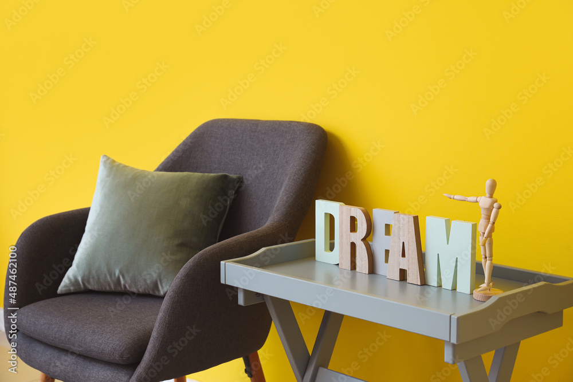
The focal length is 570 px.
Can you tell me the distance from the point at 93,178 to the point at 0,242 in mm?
885

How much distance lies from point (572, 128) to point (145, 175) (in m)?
1.29

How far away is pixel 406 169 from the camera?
174 cm

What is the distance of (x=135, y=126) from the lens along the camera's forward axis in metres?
2.49

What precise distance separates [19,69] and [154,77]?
1.02 metres

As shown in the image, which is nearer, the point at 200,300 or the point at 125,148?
the point at 200,300

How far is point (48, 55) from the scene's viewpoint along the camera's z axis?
2.82 m

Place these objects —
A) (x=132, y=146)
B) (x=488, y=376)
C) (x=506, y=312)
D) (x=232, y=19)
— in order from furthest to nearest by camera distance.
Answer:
(x=132, y=146)
(x=232, y=19)
(x=488, y=376)
(x=506, y=312)

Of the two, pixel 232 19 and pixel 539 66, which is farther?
pixel 232 19

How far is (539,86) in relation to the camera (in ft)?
4.83

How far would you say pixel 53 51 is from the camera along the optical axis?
2801 millimetres

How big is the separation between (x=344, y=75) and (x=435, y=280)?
0.83m

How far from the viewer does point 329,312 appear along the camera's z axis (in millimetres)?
1566

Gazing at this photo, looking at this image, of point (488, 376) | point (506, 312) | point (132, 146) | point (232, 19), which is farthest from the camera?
point (132, 146)

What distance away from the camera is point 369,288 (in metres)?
1.24

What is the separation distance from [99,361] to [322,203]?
2.39ft

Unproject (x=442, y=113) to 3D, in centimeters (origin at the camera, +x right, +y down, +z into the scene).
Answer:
(45, -23, 165)

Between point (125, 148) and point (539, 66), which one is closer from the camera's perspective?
point (539, 66)

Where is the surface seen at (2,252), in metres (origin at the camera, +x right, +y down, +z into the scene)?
(-1.57, 0.34, 3.15)

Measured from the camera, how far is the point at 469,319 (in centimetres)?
100

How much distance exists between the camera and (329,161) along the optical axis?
1.92 metres

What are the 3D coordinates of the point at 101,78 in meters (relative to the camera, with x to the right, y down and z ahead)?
(-0.85, -0.51, 2.61)

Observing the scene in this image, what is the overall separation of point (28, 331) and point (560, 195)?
60.5 inches
